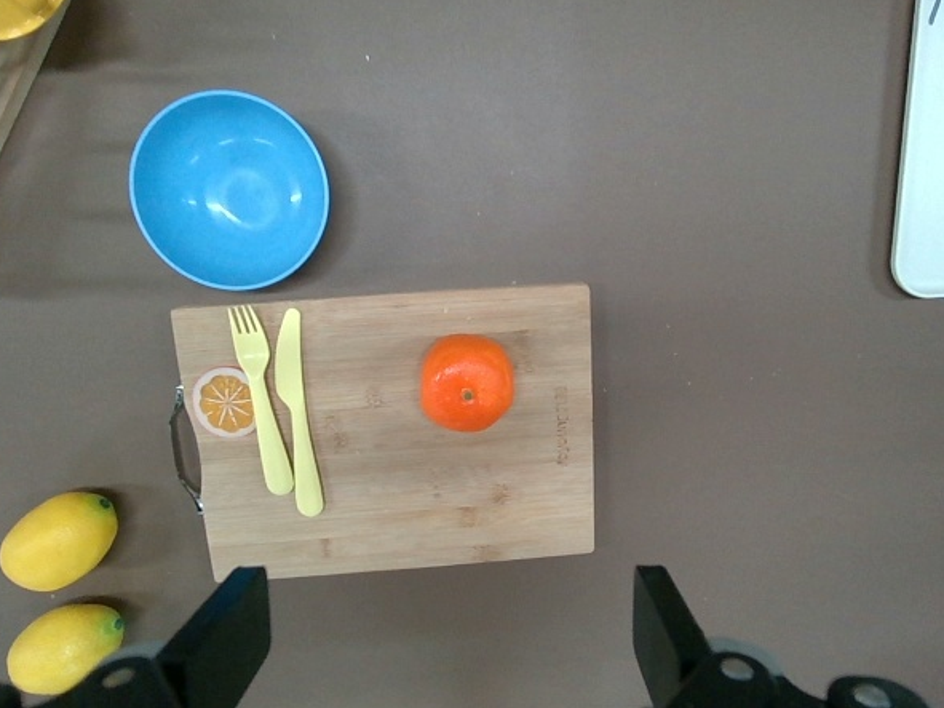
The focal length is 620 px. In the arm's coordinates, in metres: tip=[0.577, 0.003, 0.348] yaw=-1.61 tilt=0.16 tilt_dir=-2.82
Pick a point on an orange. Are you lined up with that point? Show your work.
Orange: at (467, 379)
Spot straight below the gripper: (455, 325)
Gap right in the image ≈ 0.008 m
Gap up in the image ≈ -0.028 m
Image right, in the arm's axes = (cos(yaw), sin(yaw)) = (cos(-1.61), sin(-1.61)) = (-0.039, -0.999)
Image up, in the arm's axes = (-sin(yaw), cos(yaw)) = (0.999, -0.039)
Move = gap right × image right + gap up × image up = 0.008 × (-0.039, -0.999) + (-0.028) × (0.999, -0.039) = (-0.028, -0.007) m
Goal = tip + move = (0.577, 0.003) + (-0.028, -0.007) = (0.549, -0.004) m
Distance to move = √((-0.028)² + (-0.007)²) = 0.029 m
Lined up (within 0.02 m)? 0.029 ≥ 0.02, so no
